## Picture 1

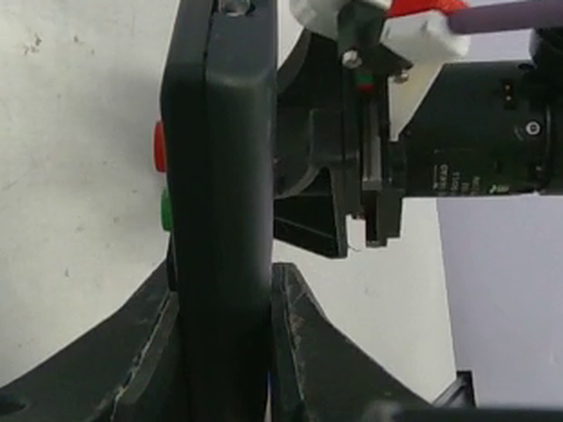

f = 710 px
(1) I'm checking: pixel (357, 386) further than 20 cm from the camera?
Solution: no
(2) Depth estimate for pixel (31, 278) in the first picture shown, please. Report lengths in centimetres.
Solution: 26.4 cm
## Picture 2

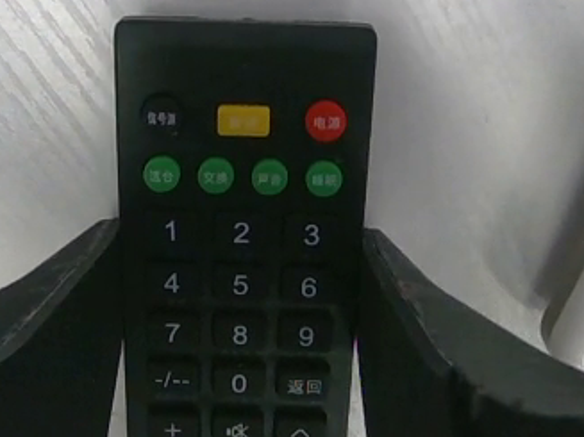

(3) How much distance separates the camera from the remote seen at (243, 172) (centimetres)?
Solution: 12.7 cm
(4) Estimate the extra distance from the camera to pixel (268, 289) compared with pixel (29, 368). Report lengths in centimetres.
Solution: 5.1 cm
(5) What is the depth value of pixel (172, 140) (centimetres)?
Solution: 12.4 cm
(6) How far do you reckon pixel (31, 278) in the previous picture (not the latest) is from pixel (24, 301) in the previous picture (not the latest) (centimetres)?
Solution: 0.9 cm
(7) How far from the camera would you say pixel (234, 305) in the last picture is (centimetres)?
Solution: 13.5 cm
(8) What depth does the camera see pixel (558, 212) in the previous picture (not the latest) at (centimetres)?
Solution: 81.0 cm
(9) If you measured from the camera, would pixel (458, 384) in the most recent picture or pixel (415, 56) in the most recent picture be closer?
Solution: pixel (458, 384) in the most recent picture
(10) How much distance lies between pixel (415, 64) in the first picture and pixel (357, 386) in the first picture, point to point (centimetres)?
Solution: 16.4 cm
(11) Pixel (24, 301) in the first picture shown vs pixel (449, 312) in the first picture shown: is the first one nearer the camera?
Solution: yes
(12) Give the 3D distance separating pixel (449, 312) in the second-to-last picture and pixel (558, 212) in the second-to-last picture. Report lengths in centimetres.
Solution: 17.1 cm
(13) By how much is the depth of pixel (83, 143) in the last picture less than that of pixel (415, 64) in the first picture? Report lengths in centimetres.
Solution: 8.7 cm
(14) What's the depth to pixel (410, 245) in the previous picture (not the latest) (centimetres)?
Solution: 71.9 cm
